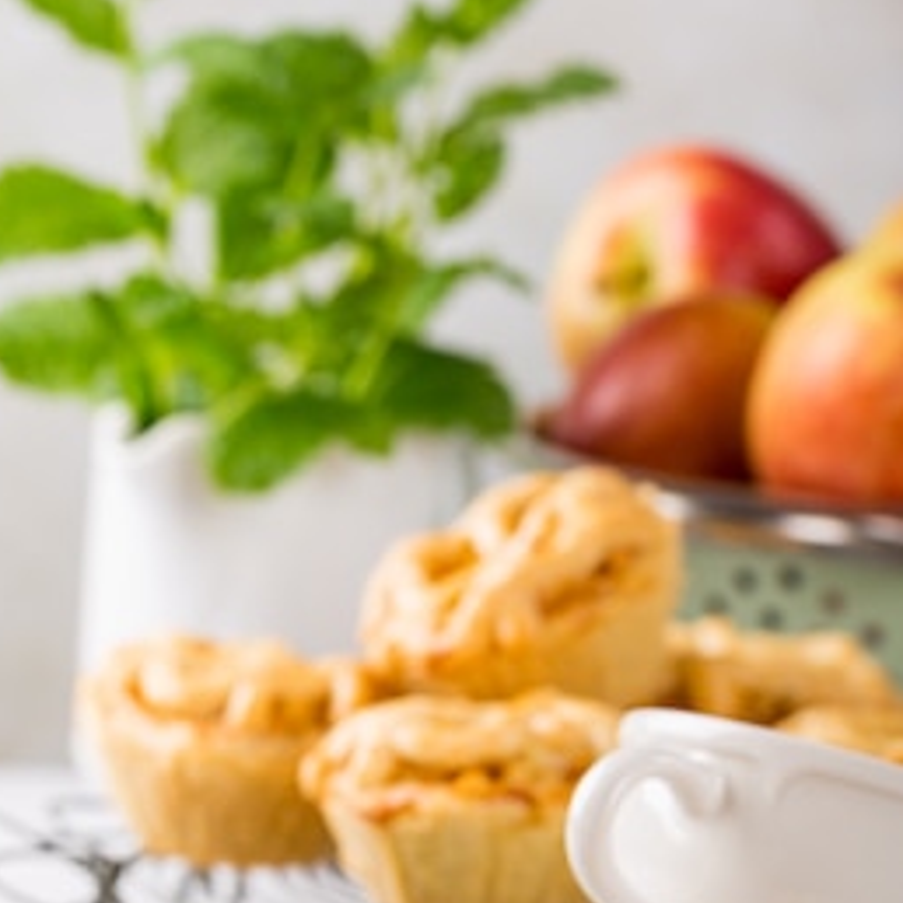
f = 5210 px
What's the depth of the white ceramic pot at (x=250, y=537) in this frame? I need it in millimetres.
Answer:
Somewhere near 1433 millimetres.
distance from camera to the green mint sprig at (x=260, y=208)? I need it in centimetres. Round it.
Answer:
Around 145 centimetres.
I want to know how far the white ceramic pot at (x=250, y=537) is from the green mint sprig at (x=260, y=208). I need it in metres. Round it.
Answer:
Straight line: 0.09 metres.
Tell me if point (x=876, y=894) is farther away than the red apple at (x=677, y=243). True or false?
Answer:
false
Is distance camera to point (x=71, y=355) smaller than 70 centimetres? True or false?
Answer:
false
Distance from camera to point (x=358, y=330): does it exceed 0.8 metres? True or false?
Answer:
true
